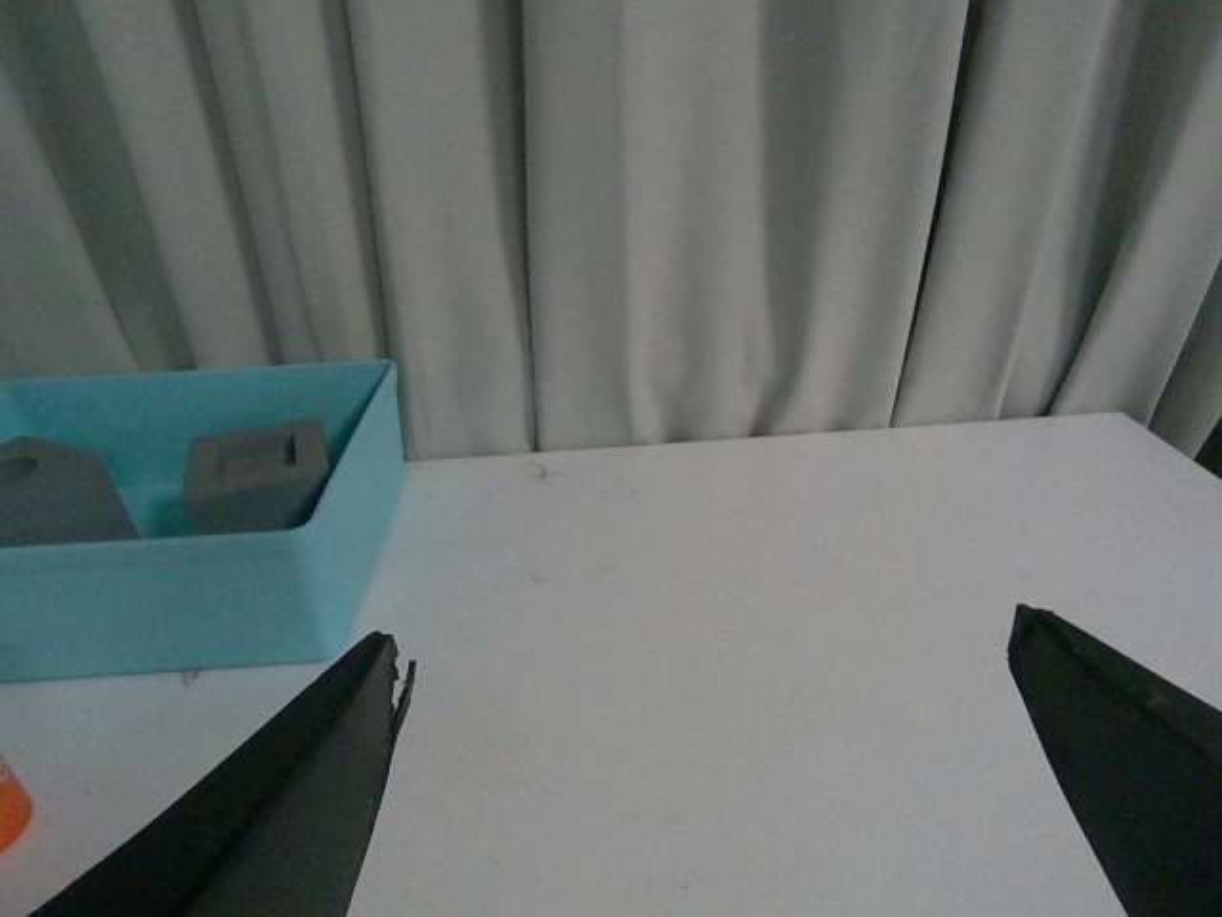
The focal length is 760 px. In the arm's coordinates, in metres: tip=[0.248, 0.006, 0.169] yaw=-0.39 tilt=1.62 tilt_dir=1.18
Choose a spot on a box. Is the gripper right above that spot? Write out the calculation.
Box: at (273, 606)
Spot straight below the gripper: below the image
Offset right in the image ≈ -0.208 m
Offset up in the image ≈ 0.264 m
Image right, in the arm's axes = (cos(yaw), sin(yaw)) = (cos(-0.39), sin(-0.39)) = (0.925, -0.380)
Image up, in the arm's axes = (-sin(yaw), cos(yaw)) = (0.380, 0.925)
Move = offset right × image right + offset up × image up = -0.208 × (0.925, -0.380) + 0.264 × (0.380, 0.925) = (-0.092, 0.323) m
Target = tip + move = (0.248, 0.006) + (-0.092, 0.323) = (0.156, 0.329) m
Length of the move = √((-0.092)² + 0.323²) = 0.336 m
Lined up (within 0.02 m)? 0.336 ≥ 0.02, so no
